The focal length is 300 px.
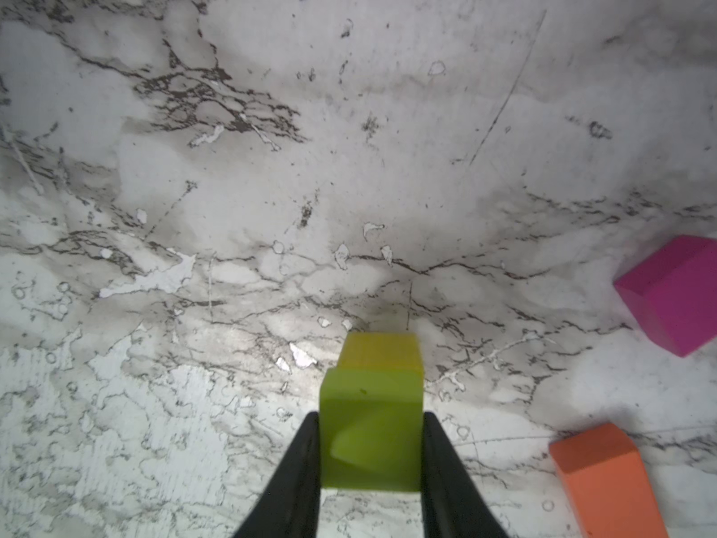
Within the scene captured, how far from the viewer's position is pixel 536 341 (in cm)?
12.4

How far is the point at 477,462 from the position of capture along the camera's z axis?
0.138 m

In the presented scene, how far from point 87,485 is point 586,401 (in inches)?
9.57

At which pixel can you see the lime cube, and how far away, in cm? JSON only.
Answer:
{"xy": [372, 391], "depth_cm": 8.8}

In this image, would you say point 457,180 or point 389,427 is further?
point 457,180

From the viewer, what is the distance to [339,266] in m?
0.126

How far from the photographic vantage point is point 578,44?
101 millimetres

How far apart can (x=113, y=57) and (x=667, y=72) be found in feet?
0.681

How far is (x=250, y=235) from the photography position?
128 mm

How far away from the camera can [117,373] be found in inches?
5.82

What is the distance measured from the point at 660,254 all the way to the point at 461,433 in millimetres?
105

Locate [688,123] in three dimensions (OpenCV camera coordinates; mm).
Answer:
(121, -50, 102)

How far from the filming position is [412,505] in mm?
146

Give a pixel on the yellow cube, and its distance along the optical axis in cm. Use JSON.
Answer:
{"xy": [381, 351], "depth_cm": 11.3}

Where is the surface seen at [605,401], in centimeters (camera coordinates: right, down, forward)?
(10.7, 5.3, 12.6)

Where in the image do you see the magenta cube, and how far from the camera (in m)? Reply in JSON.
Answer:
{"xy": [686, 293], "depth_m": 0.100}

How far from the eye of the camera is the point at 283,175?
12.1 cm

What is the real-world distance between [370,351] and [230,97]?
0.106m

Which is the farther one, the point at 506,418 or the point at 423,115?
the point at 506,418

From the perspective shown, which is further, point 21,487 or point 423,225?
point 21,487
